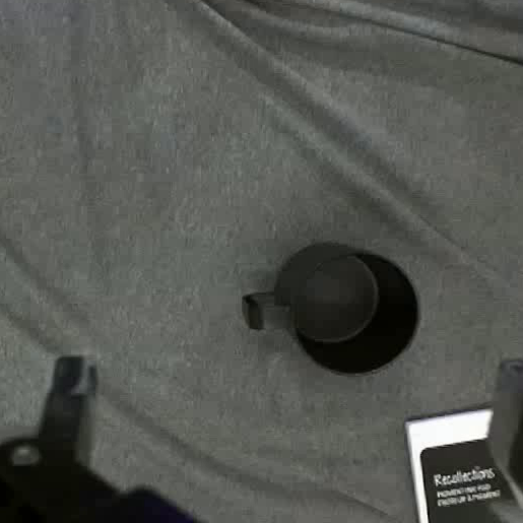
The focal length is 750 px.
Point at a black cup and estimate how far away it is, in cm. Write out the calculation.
Location: (343, 300)
Endpoints: (279, 273), (409, 341)
Apparent size = √((409 - 279)² + (341 - 273)²) = 147 px
Actual size ≈ 10.7 cm
Depth = focal length × actual size / apparent size = 750 × 10.7 / 147 = 54.6 cm
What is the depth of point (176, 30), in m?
0.552
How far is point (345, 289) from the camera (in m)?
0.565
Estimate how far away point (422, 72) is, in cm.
55.3
